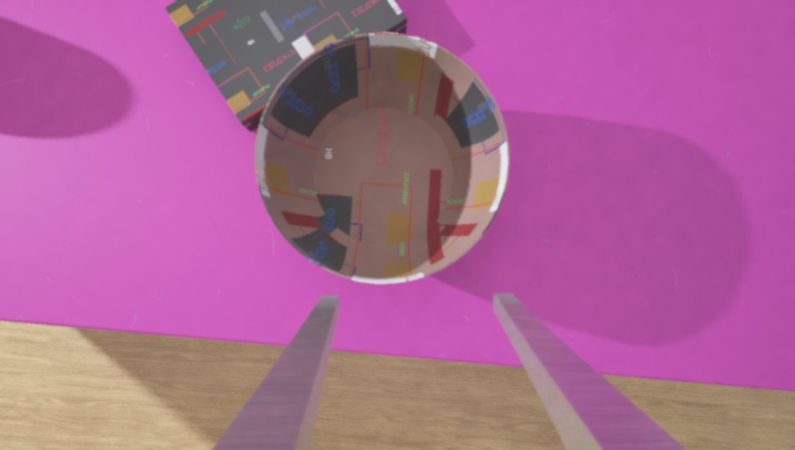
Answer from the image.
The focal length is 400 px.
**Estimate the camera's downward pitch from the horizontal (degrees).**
86

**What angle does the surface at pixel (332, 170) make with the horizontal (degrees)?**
0

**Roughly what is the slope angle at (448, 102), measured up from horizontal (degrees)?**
65

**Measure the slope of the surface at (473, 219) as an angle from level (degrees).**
73

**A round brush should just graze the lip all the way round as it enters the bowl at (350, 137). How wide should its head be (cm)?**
12.3

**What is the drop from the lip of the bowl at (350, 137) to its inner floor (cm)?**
5.2

